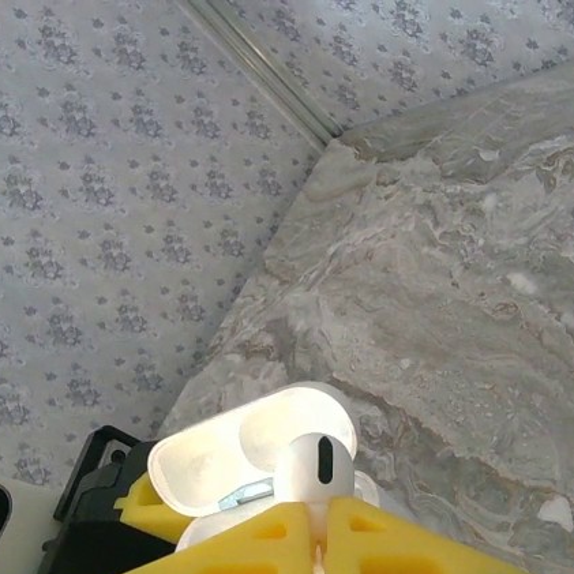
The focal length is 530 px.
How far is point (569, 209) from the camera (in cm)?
41.8
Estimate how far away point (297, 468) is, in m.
0.09
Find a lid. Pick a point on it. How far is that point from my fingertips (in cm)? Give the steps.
Where the fingertips would meet: pixel (319, 529), depth ≈ 9.4 cm
Lid: pixel (221, 456), depth ≈ 12.9 cm
Forward = object depth - fingertip depth = 12.9 - 9.4 = 3.5 cm
Right of the fingertips ≈ -2.3 cm
Down from the fingertips ≈ -0.4 cm
Total distance = sqrt(forward^2 + right^2 + down^2) = sqrt(3.5^2 + (-2.3)^2 + (-0.4)^2) = 4.2 cm
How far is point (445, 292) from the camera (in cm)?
46.6
